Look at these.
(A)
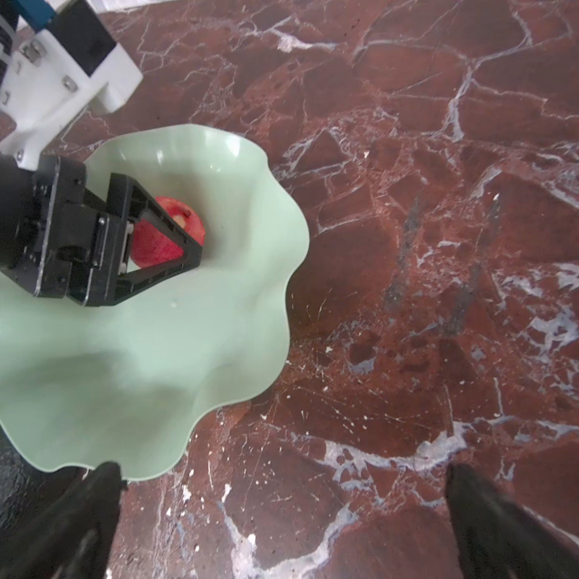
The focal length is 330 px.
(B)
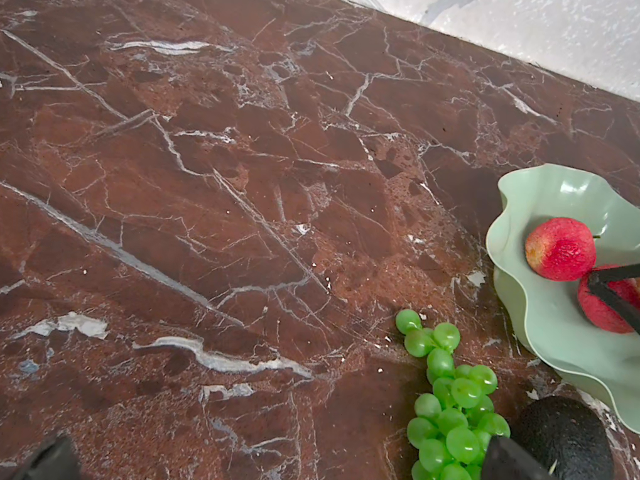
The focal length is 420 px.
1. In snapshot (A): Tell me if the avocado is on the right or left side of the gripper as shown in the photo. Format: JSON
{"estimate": "left"}
